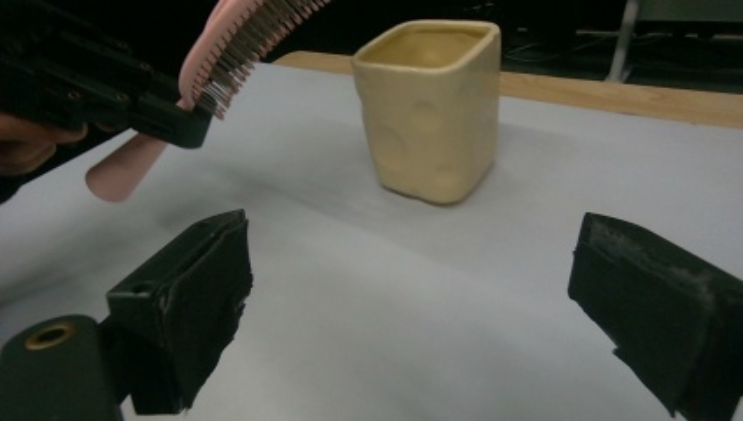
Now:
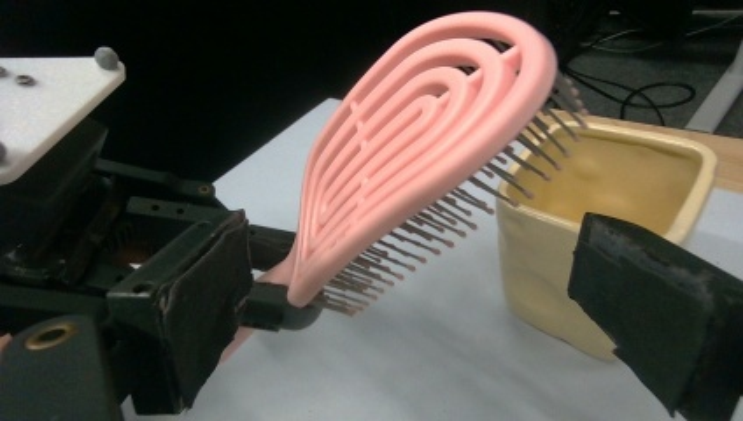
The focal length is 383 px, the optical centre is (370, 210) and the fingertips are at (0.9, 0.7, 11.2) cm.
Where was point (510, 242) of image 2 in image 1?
[367, 103]
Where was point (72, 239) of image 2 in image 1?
out of view
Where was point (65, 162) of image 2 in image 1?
out of view
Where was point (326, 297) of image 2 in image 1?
[206, 96]
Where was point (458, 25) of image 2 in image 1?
out of view
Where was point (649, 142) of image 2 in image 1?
[461, 27]
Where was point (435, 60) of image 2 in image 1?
out of view
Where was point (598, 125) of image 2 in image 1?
[429, 22]
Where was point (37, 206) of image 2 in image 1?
out of view
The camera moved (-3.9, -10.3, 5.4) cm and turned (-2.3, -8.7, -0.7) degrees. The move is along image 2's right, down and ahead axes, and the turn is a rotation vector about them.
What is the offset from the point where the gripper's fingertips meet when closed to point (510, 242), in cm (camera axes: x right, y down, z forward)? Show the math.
Match in image 1: (367, 103)
Lens distortion: small
Without the rotation = (367, 103) rotated by (2.3, 8.7, 0.7) degrees = (427, 85)
Disparity in y = 85 - 242 = -157 px
Pixels from centre = 85 - 210 = -125 px
Depth = (focal length · move down - pixels from centre · move ahead) / disparity = (383 · (-10.3) - (-125) · 5.4) / (-157) = (-3944.9 - (-675)) / (-157) = -3269.9 / (-157) = 20.8 cm
Right of the camera = (x - centre x) · depth / focal length = (510 - 370) · 20.8 / 383 = 7.6 cm
Down from the camera = (y - centre y) · depth / focal length = (242 - 210) · 20.8 / 383 = 1.7 cm
From the fingertips = (right, down, depth) - fingertips = (7.6, 1.7, 20.8) - (0.9, 0.7, 11.2) = (6.7, 1.0, 9.6) cm
Between the fingers? no
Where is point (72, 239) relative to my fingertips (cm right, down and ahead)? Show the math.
Match in image 1: out of view, so can't triangulate
Depth ≈ 13.8 cm
Right of the camera ≈ -10.9 cm
Down from the camera ≈ 1.1 cm
From the fingertips = (right, down, depth) - fingertips = (-10.9, 1.1, 13.8) - (0.9, 0.7, 11.2) = (-11.8, 0.4, 2.6) cm
Between the fingers? no
